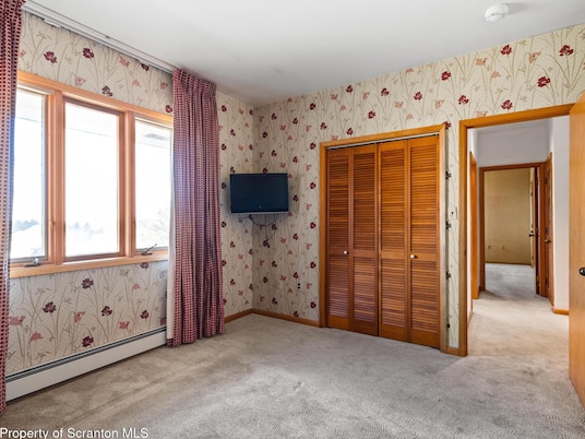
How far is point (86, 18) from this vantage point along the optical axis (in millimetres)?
2458

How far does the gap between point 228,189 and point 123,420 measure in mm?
2458

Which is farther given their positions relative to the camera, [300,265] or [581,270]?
[300,265]

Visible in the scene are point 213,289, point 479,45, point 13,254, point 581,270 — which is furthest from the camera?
point 213,289

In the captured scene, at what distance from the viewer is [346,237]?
3649 millimetres

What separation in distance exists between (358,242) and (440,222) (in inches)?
34.2

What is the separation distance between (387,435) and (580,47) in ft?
9.91

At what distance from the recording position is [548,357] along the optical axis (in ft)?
9.15

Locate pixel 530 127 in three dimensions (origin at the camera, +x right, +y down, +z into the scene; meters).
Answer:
(3.83, -1.48, 5.28)

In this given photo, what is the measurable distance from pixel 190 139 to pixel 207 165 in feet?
1.03

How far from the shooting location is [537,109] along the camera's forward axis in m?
2.60

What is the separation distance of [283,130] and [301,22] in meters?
1.65

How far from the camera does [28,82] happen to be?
92.8 inches

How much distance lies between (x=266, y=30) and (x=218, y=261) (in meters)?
2.21

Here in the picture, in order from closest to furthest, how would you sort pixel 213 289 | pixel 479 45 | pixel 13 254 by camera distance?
pixel 13 254 < pixel 479 45 < pixel 213 289

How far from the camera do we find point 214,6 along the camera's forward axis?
2302 millimetres

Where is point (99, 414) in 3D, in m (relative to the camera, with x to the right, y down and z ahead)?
(-1.17, 1.19, 2.10)

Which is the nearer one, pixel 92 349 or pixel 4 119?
pixel 4 119

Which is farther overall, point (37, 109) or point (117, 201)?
point (117, 201)

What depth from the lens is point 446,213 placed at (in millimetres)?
3005

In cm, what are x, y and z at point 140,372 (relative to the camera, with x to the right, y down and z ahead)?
(-118, 119, 266)

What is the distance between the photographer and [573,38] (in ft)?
8.12

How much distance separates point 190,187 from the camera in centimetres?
330
